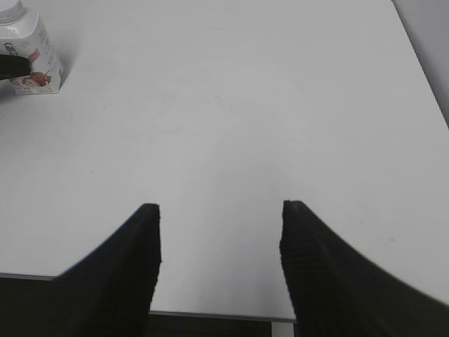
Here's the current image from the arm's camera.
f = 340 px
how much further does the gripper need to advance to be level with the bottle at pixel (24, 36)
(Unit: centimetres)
Approx. 29.9 cm.

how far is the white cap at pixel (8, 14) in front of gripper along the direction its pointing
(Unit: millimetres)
295 mm in the pointing direction.

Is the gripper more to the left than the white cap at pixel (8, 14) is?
Nope

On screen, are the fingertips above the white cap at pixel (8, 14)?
Nope.

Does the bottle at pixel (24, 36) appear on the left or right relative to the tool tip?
That's left.

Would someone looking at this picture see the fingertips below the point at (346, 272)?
Nope.

